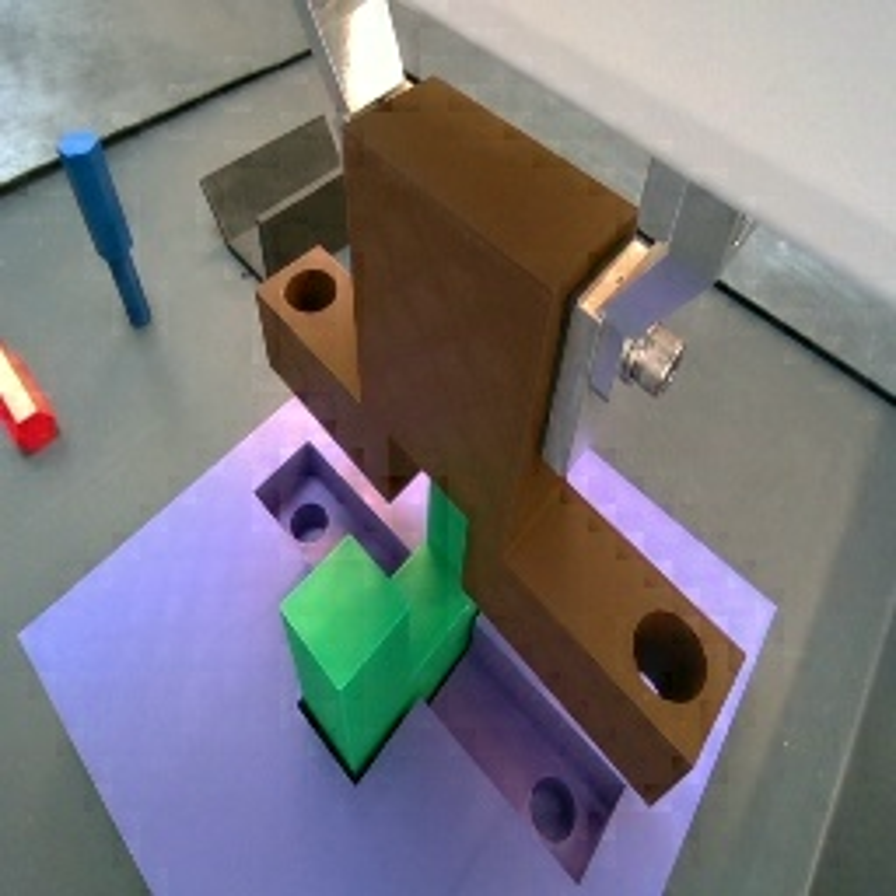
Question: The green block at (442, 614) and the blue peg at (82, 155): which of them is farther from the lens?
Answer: The blue peg

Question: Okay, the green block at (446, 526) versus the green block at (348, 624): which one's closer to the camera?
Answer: The green block at (348, 624)

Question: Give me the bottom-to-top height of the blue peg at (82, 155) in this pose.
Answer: 4 in

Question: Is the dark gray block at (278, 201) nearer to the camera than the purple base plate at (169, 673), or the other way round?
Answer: The purple base plate

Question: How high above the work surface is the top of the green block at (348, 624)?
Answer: 4 in

